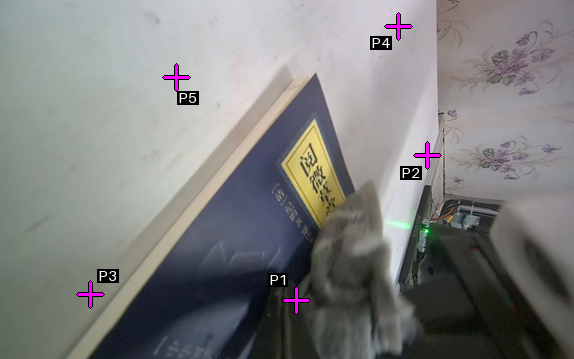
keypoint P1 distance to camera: 3 in
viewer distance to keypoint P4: 8 in
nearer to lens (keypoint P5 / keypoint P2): keypoint P5
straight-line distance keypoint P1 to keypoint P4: 10 in
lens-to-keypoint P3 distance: 2 in
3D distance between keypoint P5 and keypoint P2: 19 in
